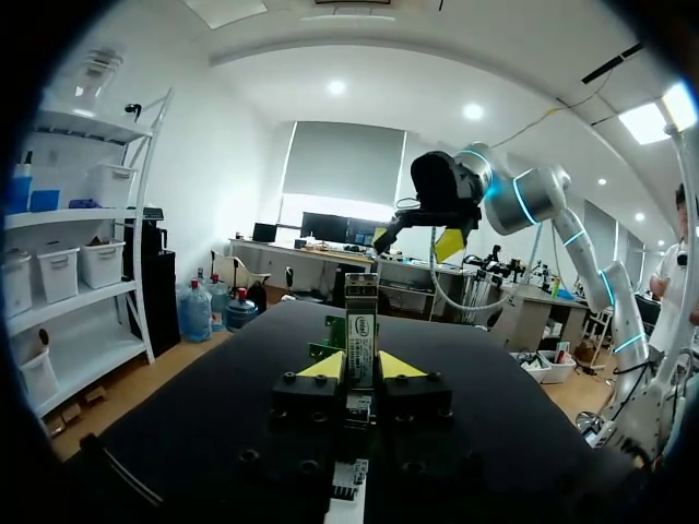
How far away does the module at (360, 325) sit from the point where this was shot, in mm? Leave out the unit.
115

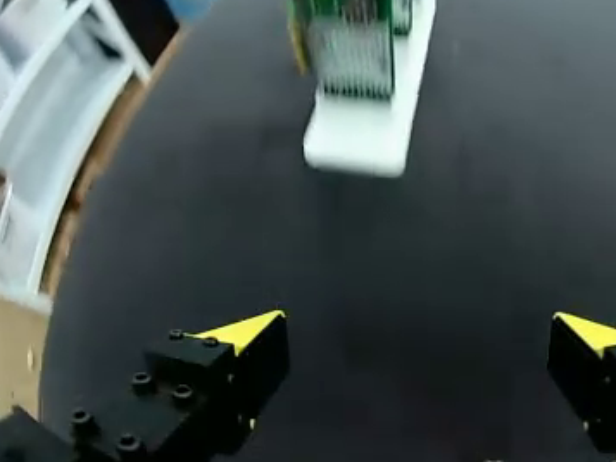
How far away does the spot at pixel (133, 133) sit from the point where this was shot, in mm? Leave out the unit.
348

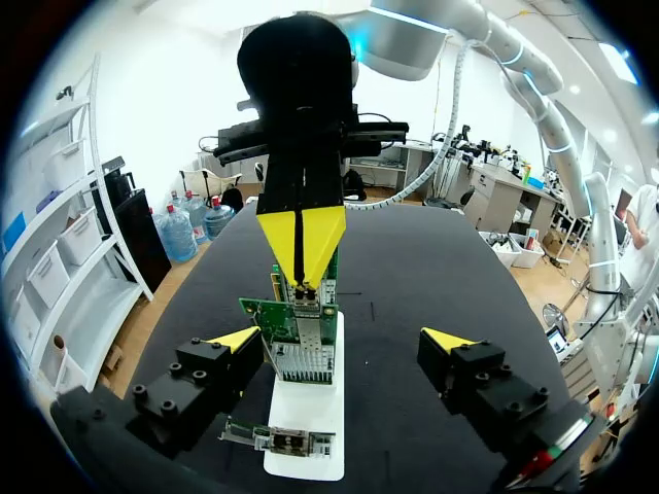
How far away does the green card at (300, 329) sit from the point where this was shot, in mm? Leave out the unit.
144

